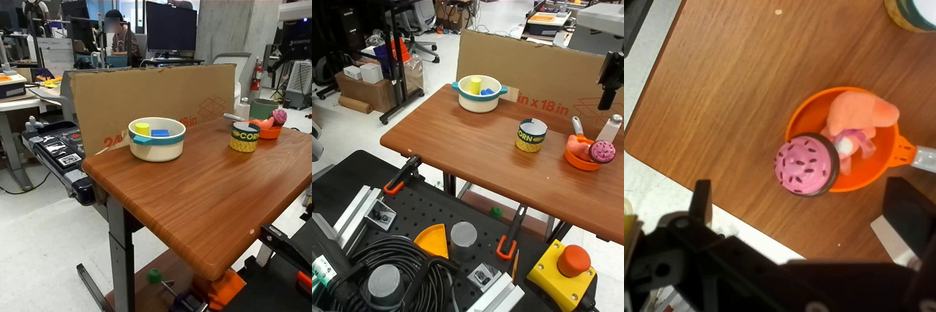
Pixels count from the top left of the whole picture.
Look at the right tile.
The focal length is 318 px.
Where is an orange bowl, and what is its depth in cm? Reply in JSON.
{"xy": [857, 184], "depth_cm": 26.9}
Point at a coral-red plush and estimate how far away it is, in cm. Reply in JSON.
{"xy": [857, 113], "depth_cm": 23.1}
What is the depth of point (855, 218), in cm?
30.9
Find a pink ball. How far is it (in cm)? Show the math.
Location: (803, 164)
Opposite edges: (779, 182), (834, 149)
Span in pixels = sqrt((834 - 779)^2 + (182 - 149)^2) = 64 px
Physical span: about 4.7 cm
Distance = focal length * physical span / span in pixels = 318 * 4.7 / 64 = 23.4 cm
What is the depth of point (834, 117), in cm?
22.7
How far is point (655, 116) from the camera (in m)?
0.31
